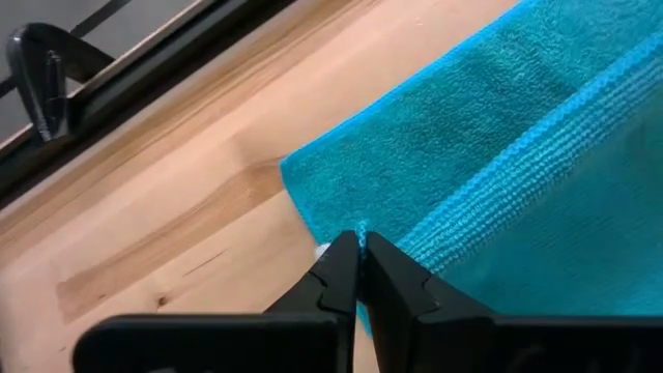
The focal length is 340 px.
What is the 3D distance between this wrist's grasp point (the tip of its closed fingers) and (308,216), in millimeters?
65

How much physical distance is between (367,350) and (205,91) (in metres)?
0.169

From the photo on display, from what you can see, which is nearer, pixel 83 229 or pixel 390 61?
pixel 390 61

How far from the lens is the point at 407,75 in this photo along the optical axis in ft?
0.565

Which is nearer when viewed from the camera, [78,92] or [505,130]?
[505,130]

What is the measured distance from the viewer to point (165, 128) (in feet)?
0.668

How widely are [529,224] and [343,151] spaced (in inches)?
3.59

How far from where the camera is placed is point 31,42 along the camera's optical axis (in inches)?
7.43

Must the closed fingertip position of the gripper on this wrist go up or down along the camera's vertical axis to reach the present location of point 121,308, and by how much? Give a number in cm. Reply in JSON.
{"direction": "down", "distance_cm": 4.9}

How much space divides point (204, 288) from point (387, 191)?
0.363ft

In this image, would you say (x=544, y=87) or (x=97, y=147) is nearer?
(x=544, y=87)

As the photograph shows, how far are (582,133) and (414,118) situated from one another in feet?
0.230

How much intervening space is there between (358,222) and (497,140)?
75 millimetres

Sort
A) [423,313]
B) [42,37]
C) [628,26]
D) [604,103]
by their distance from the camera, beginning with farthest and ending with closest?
[42,37] > [628,26] > [604,103] > [423,313]

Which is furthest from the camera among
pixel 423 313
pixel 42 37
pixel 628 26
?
pixel 42 37

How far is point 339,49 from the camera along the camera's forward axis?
18.4cm

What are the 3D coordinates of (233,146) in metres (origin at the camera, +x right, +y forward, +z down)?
(-0.057, 0.190, -0.024)

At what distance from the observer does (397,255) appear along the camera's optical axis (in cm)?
8.5

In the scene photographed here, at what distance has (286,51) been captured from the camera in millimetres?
192

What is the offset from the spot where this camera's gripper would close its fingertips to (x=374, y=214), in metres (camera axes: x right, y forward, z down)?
(0.009, 0.053, -0.007)

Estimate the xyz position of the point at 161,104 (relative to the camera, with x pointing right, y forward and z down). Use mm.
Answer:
(-108, 208, -53)

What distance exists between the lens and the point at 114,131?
20.8 cm

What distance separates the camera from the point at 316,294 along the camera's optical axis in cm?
6.3

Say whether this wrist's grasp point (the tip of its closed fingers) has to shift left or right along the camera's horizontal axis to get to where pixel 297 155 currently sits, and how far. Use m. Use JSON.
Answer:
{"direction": "left", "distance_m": 0.029}

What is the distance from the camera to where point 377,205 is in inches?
6.40

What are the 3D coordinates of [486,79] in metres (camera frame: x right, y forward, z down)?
(0.074, 0.161, -0.053)

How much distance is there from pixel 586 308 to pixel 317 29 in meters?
0.187
